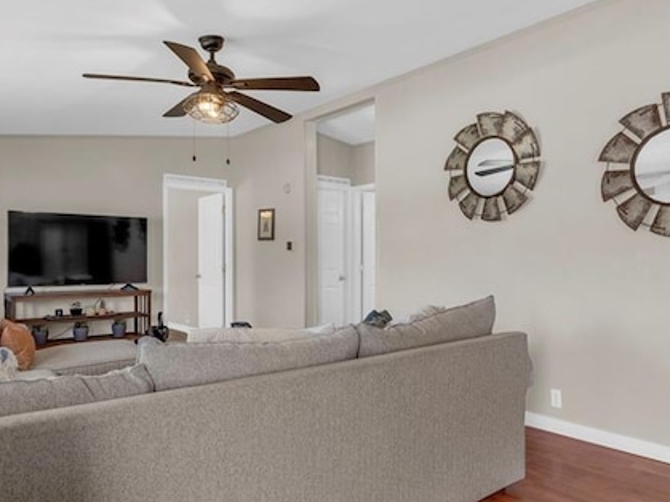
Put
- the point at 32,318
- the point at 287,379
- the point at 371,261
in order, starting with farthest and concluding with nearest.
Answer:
the point at 371,261 > the point at 32,318 > the point at 287,379

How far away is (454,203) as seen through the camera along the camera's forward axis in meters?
3.75

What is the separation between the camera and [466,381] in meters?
2.09

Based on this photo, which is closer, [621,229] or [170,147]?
[621,229]

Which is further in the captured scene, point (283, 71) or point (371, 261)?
point (371, 261)

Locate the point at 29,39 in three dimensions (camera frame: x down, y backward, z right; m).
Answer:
(-1.27, -3.23, -1.82)

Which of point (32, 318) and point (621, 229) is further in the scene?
point (32, 318)

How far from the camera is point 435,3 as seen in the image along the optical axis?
2.94 metres

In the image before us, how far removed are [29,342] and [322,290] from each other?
127 inches

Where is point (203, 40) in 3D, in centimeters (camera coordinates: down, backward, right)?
(-131, -329, -81)

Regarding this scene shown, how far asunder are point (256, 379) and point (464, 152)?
2.67 meters

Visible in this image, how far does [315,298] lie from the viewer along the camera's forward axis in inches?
215

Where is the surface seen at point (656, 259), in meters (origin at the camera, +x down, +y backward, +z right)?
(0.05, -2.66, 1.76)

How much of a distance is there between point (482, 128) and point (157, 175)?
13.7 feet

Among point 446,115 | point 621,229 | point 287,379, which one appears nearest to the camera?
point 287,379

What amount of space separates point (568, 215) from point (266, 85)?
201 cm

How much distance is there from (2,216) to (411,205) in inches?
169

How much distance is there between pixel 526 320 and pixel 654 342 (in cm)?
78

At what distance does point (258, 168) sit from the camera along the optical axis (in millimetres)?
6076

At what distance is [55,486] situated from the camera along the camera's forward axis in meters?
1.20

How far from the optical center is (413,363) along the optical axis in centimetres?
191

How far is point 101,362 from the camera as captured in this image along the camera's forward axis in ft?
10.7

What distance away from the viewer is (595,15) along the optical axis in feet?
9.66
